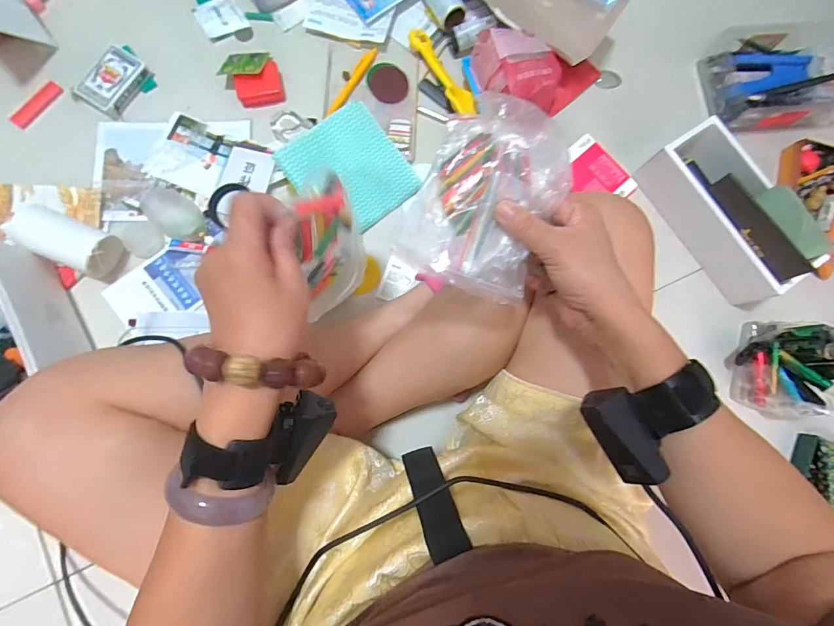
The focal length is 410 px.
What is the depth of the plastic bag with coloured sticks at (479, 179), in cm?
32.2
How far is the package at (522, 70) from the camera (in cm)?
58.3
